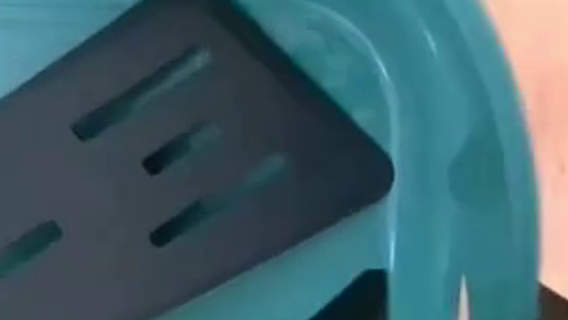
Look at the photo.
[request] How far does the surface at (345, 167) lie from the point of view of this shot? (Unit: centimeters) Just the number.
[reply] 14.3
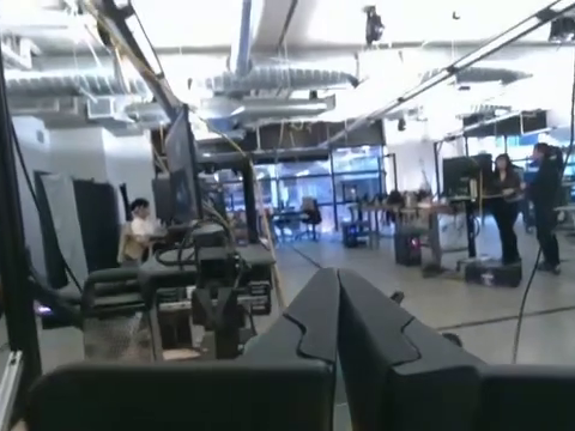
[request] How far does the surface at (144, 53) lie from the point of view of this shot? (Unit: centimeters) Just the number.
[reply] 303.3
